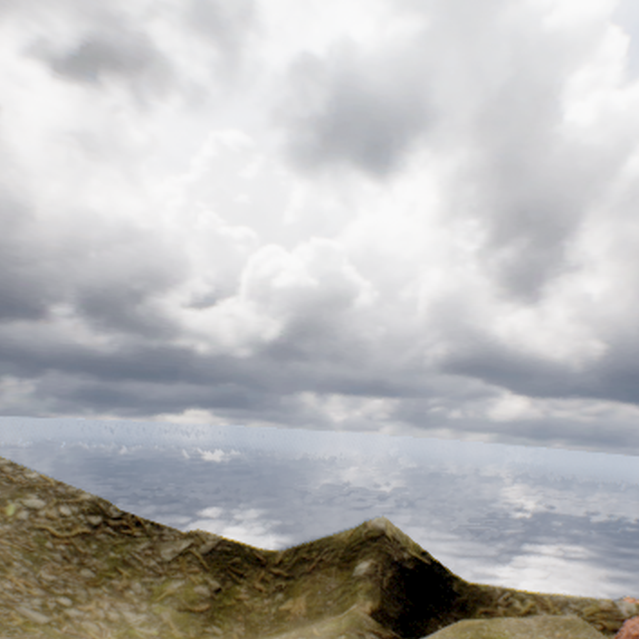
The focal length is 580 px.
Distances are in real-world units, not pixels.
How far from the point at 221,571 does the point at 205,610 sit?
9.39 feet

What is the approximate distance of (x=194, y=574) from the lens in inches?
1100

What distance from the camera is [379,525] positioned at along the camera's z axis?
2985 centimetres

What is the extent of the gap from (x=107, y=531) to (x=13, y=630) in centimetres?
1088

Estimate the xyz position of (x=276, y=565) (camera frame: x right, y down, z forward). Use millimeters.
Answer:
(-2422, 13694, 29702)

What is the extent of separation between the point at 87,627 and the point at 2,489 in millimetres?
11114

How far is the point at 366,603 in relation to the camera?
82.2ft

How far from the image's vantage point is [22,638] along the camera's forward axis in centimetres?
1866

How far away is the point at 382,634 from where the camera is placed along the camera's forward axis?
23.4 m

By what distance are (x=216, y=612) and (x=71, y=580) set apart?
705 cm

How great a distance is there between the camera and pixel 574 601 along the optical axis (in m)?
28.4

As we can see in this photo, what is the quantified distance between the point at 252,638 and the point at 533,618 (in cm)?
1747

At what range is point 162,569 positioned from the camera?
28.2 metres

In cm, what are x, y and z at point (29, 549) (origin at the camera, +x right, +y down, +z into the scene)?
(-1403, 1130, 2582)

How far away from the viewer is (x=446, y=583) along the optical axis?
94.1 ft

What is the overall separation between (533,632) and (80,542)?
25001 millimetres

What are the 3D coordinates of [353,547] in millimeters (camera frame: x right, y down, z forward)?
(1758, 12315, 29086)

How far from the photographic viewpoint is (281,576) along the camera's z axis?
2868 cm
